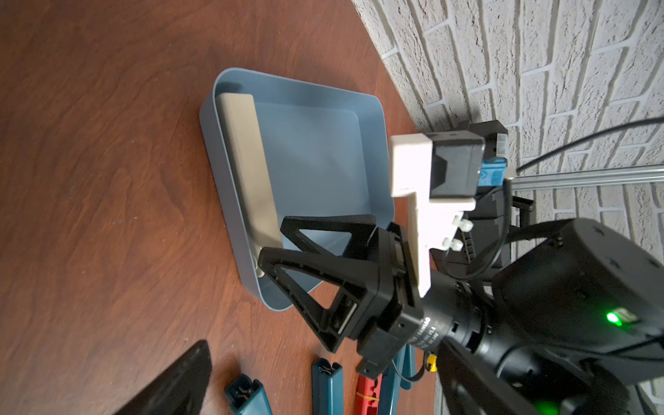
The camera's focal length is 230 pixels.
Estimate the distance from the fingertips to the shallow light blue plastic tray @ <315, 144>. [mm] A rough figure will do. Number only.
245
